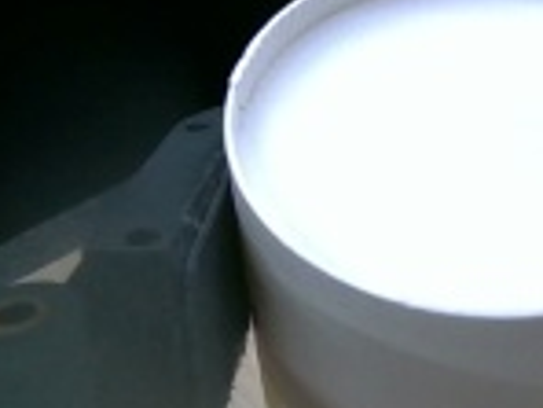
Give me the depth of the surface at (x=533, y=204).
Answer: The distance from the camera to the surface at (x=533, y=204) is 2.9 inches.
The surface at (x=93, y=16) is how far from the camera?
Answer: The surface at (x=93, y=16) appears at a camera distance of 30.9 inches.
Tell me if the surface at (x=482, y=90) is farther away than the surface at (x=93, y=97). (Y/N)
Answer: N
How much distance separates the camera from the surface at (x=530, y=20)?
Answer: The surface at (x=530, y=20) sits 3.5 inches from the camera.
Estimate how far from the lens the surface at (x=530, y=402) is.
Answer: The z-distance from the camera to the surface at (x=530, y=402) is 2.8 inches.
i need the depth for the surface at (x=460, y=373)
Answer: In camera coordinates, the surface at (x=460, y=373) has a depth of 2.7 inches.
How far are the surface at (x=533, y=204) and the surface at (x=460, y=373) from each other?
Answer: The distance separating the surface at (x=533, y=204) and the surface at (x=460, y=373) is roughly 0.7 inches.
